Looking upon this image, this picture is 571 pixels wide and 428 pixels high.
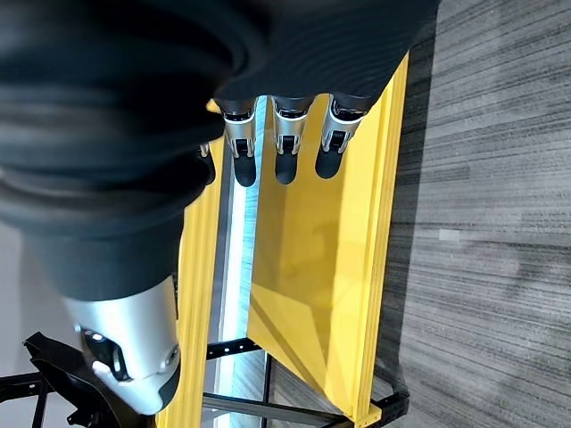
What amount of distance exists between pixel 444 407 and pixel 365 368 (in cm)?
17.3

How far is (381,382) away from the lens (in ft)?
1.801

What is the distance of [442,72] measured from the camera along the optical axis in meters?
0.468

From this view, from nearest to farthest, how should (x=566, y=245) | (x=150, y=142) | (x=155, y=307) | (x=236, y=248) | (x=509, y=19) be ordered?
(x=150, y=142), (x=155, y=307), (x=566, y=245), (x=509, y=19), (x=236, y=248)

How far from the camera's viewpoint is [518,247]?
0.386m

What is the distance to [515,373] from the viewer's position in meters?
0.385

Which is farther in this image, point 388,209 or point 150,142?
point 388,209

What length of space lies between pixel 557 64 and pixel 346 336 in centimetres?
46.0

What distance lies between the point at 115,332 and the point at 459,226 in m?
0.506

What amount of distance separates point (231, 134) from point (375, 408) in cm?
49.0

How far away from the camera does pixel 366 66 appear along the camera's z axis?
0.250 feet

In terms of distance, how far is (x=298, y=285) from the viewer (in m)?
0.526

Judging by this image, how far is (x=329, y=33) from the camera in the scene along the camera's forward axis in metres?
0.062

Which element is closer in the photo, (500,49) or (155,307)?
(155,307)

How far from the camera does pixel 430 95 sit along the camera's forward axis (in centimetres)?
48.4

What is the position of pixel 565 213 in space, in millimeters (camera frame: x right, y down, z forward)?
(369, -17, 348)

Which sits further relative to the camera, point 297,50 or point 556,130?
point 556,130

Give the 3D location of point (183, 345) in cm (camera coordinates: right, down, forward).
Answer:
(-7.5, 10.2, 24.2)

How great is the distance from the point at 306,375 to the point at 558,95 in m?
0.551

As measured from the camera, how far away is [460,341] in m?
0.442

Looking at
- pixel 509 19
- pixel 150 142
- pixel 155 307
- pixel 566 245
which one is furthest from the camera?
pixel 509 19

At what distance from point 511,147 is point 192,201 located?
49.6 cm

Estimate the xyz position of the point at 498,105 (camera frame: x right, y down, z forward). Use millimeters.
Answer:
(329, -176, 406)
